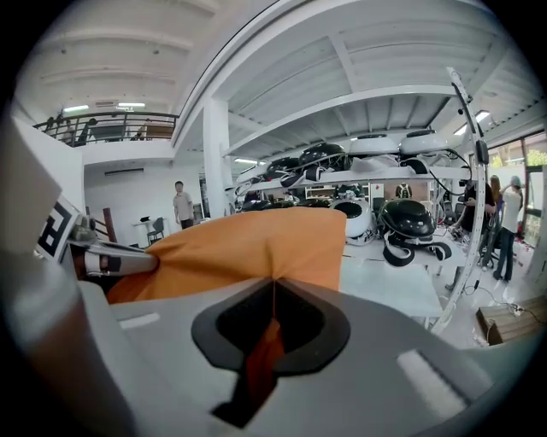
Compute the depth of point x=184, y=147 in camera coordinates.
~2.41 m.
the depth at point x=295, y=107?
~1.86 m.
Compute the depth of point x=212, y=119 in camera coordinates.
~1.20 m.
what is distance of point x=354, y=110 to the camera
~0.58 m.
